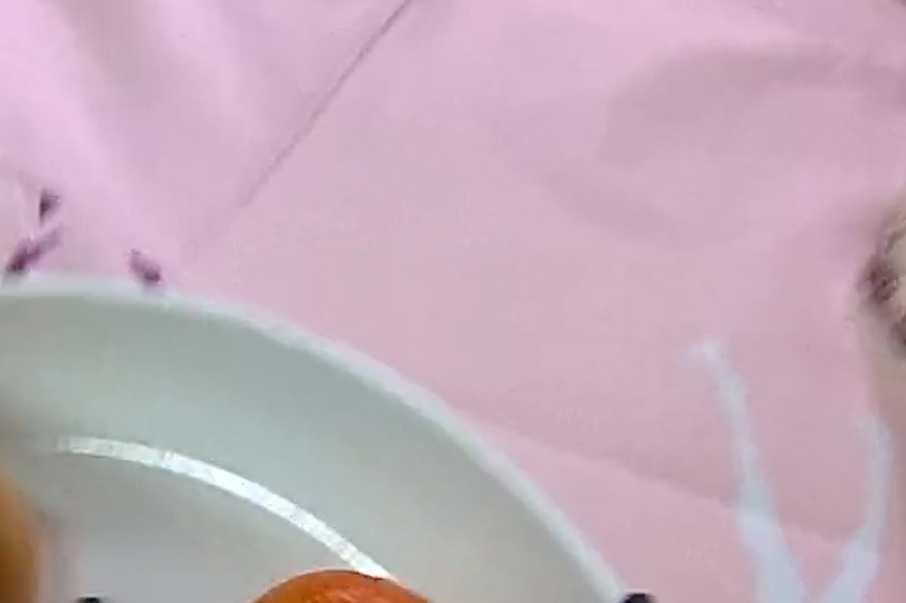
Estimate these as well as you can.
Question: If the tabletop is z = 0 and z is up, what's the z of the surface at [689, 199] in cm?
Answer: around 0.0 cm

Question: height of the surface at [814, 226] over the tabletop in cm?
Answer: around 0.0 cm

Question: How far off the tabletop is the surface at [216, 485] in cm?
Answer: around 1.8 cm

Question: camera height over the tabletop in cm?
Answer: around 17.7 cm

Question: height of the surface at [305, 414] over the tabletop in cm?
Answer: around 2.9 cm

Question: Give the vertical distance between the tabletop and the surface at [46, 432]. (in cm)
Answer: around 2.0 cm

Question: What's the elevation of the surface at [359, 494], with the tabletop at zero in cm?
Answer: around 2.4 cm

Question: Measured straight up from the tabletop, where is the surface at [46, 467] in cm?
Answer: around 1.7 cm

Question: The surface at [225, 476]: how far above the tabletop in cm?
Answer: around 1.9 cm

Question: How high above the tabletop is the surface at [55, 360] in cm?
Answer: around 2.9 cm

